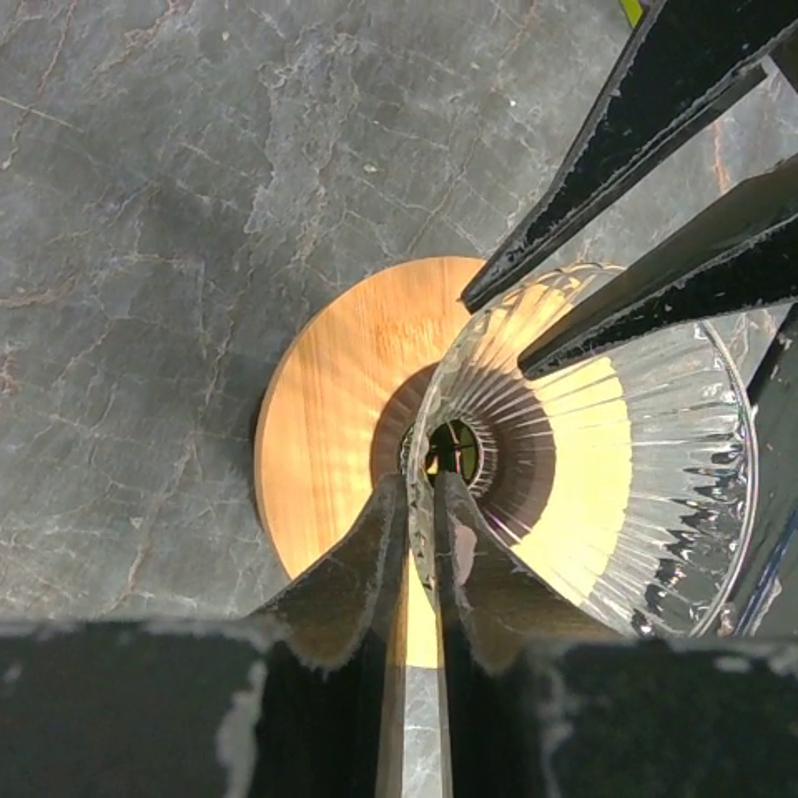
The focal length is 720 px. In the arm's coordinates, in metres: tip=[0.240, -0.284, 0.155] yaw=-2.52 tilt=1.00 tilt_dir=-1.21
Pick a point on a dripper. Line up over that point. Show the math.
Dripper: at (579, 449)
Where the gripper would land: (352, 481)
Gap right in the image ≈ 0.067 m
Gap up in the image ≈ 0.009 m
Image right, in the arm's axes = (cos(yaw), sin(yaw)) = (cos(-2.52), sin(-2.52)) = (-0.813, -0.582)
Image up, in the arm's axes = (-sin(yaw), cos(yaw)) = (0.582, -0.813)
Move = gap right × image right + gap up × image up = 0.067 × (-0.813, -0.582) + 0.009 × (0.582, -0.813) = (-0.049, -0.046) m
New position = tip + move = (0.240, -0.284) + (-0.049, -0.046) = (0.191, -0.330) m
Distance to move = √((-0.049)² + (-0.046)²) = 0.067 m
Lined up before the move (within 0.02 m)? 0.067 ≥ 0.02, so no
